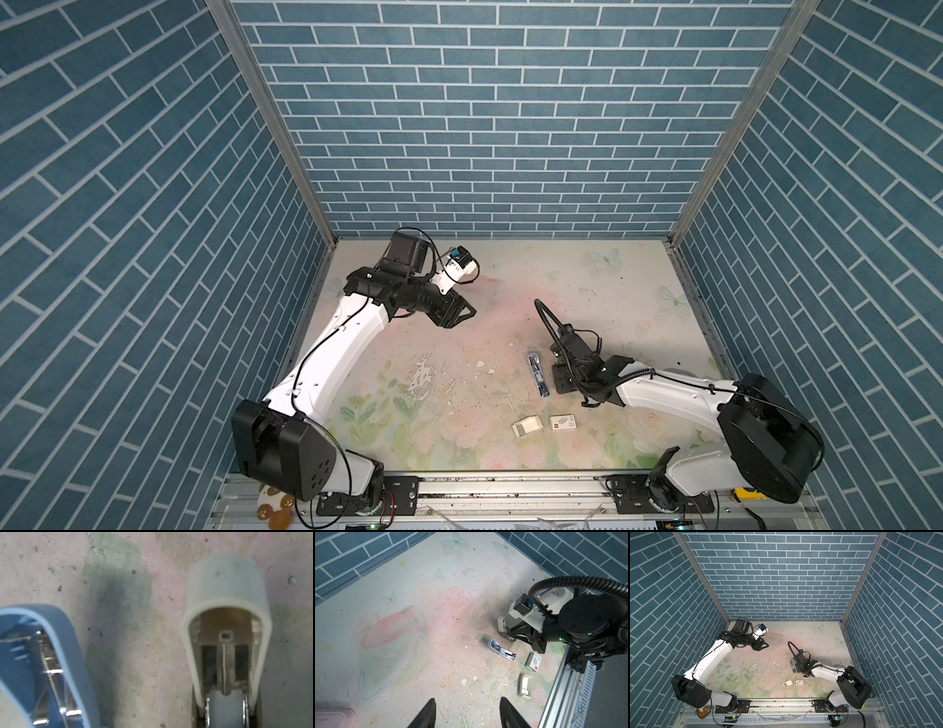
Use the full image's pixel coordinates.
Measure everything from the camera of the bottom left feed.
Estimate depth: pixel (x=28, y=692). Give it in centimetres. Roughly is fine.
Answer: Maybe 12 centimetres.
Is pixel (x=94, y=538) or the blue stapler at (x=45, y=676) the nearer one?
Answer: It's the blue stapler at (x=45, y=676).
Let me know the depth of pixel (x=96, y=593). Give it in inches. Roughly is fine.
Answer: Its depth is about 5 inches.
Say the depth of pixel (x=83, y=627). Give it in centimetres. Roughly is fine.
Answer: 14 centimetres.
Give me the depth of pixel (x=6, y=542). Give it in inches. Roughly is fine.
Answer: Roughly 6 inches.
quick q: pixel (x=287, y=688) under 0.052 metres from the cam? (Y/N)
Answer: N
